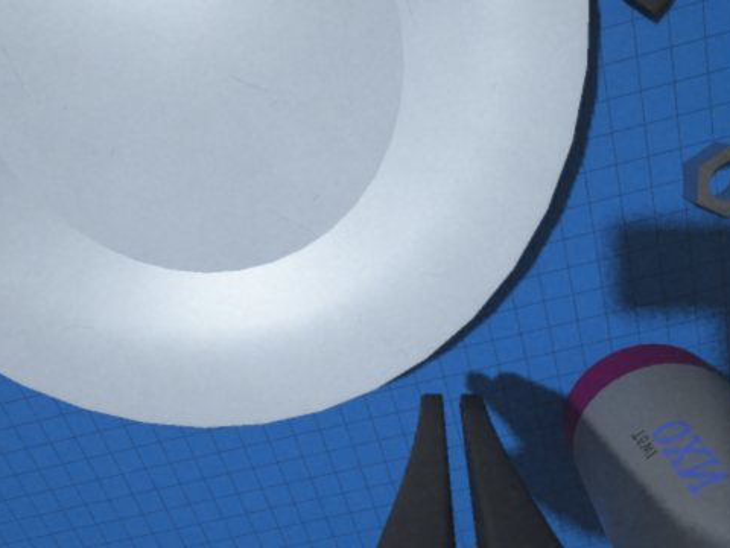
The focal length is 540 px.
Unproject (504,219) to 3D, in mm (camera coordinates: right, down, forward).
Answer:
(42, -16, 157)

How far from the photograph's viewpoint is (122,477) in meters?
0.222

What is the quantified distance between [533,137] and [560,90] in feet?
0.046

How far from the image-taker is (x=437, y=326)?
169 millimetres

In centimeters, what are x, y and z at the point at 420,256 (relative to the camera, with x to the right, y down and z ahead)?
(1.8, -0.6, 16.9)

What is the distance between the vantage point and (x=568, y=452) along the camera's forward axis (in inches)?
8.00

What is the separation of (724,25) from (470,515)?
194 mm

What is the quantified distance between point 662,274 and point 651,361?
0.098ft

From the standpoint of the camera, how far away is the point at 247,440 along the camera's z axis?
0.212 metres

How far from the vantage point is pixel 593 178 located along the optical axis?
0.169 meters

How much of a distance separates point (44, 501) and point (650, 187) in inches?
10.16

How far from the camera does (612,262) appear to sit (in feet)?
0.581

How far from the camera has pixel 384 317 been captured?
17.4cm

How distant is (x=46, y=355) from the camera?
0.185m
